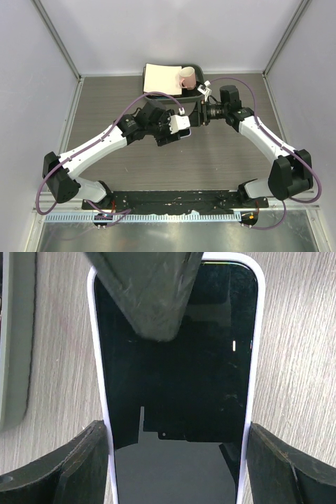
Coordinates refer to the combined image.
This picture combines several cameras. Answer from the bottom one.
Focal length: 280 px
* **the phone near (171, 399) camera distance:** 0.13 m
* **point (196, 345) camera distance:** 0.12 m
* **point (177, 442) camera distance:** 0.14 m
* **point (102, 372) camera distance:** 0.13 m
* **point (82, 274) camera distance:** 0.38 m
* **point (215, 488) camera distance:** 0.15 m
